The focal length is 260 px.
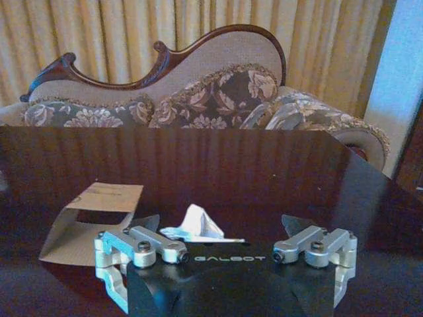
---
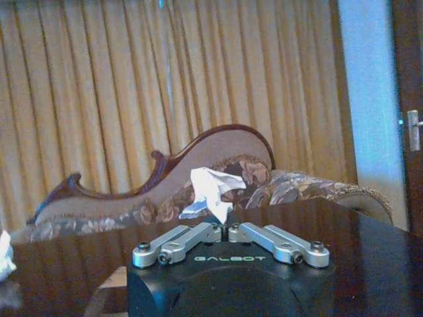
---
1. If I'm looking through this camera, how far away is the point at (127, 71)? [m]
2.22
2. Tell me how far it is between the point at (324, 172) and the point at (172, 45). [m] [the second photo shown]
1.82
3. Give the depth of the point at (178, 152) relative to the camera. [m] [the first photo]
0.46
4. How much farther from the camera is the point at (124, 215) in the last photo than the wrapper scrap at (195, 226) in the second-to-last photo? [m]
1.29
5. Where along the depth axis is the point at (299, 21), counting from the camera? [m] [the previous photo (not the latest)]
2.06
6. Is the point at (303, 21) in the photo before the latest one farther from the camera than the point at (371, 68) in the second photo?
yes
